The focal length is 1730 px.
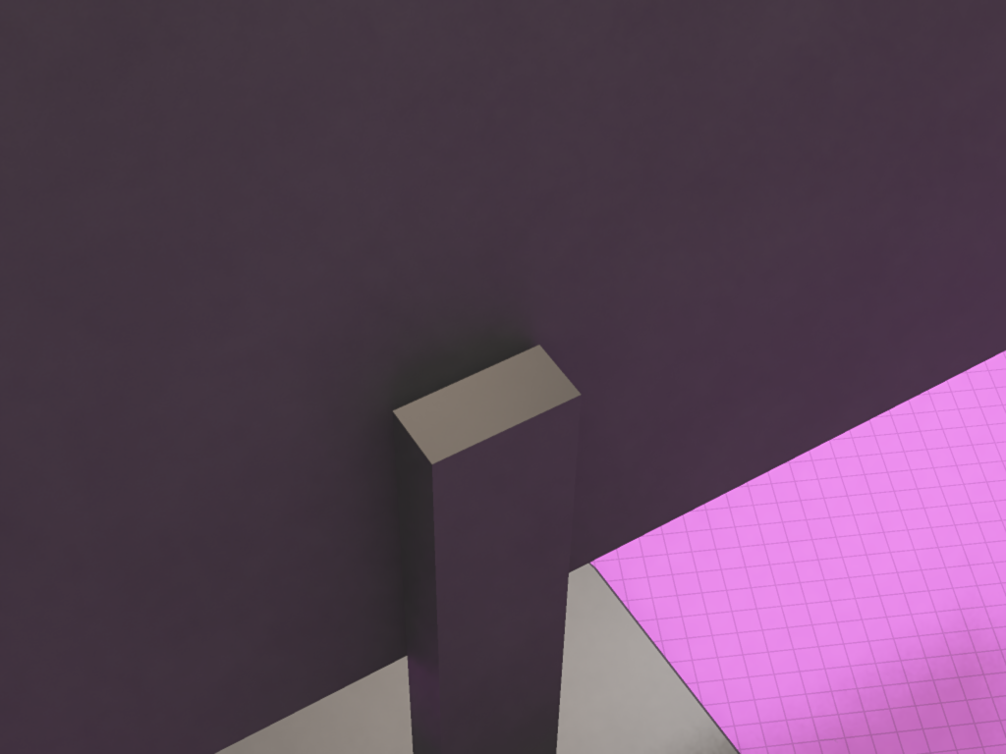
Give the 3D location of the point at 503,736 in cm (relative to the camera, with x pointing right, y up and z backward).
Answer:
(0.0, -14.4, -69.3)

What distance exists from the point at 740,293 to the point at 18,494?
0.265 metres

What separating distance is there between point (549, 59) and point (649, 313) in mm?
136

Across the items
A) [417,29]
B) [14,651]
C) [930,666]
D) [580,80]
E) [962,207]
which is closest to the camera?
[417,29]

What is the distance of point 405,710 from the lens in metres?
0.784

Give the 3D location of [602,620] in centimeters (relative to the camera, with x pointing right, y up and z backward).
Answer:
(4.7, -11.5, -81.7)

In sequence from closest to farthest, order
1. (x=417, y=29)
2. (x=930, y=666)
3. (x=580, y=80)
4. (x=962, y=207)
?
1. (x=417, y=29)
2. (x=580, y=80)
3. (x=962, y=207)
4. (x=930, y=666)

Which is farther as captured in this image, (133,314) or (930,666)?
(930,666)

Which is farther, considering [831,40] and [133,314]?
[831,40]

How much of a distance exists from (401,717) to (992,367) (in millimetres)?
382

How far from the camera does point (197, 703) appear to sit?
605mm

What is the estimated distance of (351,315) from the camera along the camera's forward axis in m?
0.509

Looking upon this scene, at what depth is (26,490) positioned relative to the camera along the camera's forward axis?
0.484m

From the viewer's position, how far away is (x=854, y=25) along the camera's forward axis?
1.791 feet

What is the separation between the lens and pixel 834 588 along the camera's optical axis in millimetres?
842

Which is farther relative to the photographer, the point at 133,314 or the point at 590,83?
the point at 590,83

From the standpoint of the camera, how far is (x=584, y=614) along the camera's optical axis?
81.9 centimetres

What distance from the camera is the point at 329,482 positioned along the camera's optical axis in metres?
0.559

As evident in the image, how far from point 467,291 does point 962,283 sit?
0.262 metres

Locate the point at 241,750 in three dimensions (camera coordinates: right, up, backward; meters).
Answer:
(-0.116, -0.166, -0.770)

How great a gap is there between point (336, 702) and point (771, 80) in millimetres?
379

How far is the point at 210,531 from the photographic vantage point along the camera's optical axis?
0.542 meters

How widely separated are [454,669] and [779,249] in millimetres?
192
